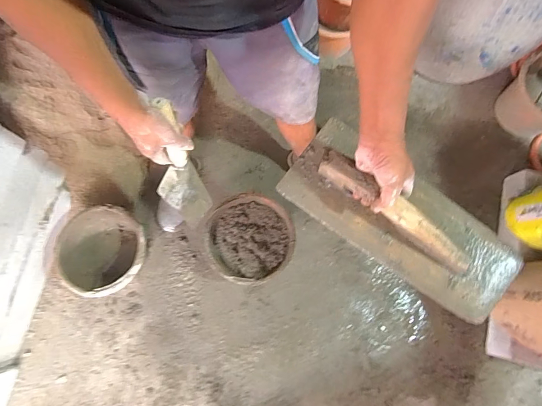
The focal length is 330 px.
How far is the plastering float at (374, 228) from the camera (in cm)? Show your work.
Opposite edges: (300, 155), (501, 298)
Physical span: about 39.7 cm
Span in pixels = sqrt((501 - 300)^2 + (298 - 155)^2) = 247 px
Depth = focal length * physical span / span in pixels = 330 * 39.7 / 247 = 53.0 cm
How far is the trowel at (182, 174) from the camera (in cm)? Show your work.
Opposite edges: (150, 100), (201, 219)
Physical span: about 24.0 cm
Span in pixels = sqrt((201 - 150)^2 + (219 - 100)^2) = 129 px
Depth = focal length * physical span / span in pixels = 330 * 24.0 / 129 = 61.4 cm
